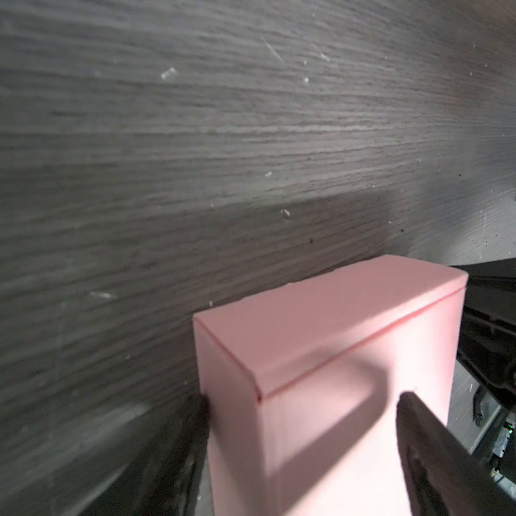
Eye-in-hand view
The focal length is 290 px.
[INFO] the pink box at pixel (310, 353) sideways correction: 0.003 m right.
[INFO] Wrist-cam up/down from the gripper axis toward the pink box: Up.
